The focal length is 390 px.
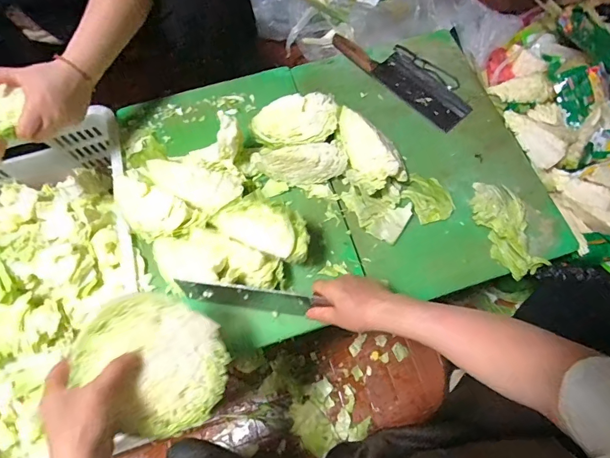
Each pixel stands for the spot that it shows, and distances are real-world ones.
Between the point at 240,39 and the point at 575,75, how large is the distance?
2.456 feet

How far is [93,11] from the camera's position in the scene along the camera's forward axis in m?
0.667

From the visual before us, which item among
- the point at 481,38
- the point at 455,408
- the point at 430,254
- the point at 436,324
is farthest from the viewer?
the point at 481,38

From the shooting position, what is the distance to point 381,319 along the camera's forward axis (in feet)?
1.540

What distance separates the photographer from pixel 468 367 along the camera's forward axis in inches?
15.65

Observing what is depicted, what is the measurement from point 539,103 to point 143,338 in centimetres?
80.9

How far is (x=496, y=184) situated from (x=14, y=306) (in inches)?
35.00

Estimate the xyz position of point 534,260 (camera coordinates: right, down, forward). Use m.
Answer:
(0.351, 0.048, 0.573)

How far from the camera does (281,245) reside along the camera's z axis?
592 mm

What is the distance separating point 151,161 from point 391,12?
2.330ft

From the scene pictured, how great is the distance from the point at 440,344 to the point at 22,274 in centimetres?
74.4

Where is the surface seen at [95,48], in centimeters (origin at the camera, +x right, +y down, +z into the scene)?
(-33.5, -29.1, 66.9)

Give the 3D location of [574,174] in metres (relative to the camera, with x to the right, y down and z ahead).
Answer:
(0.523, -0.106, 0.720)

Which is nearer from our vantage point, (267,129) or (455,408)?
(455,408)

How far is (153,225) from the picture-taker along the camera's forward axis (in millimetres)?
674

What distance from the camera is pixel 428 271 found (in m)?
0.642

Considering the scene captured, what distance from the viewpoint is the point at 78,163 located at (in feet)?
3.160

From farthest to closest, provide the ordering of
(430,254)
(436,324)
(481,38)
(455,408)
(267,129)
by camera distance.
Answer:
(481,38)
(267,129)
(430,254)
(455,408)
(436,324)

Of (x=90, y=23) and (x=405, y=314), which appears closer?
(x=405, y=314)

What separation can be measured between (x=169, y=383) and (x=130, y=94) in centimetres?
71.7

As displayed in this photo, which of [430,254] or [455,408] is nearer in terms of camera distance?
[455,408]

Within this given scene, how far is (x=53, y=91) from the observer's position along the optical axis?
64.0cm

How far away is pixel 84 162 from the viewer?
938mm
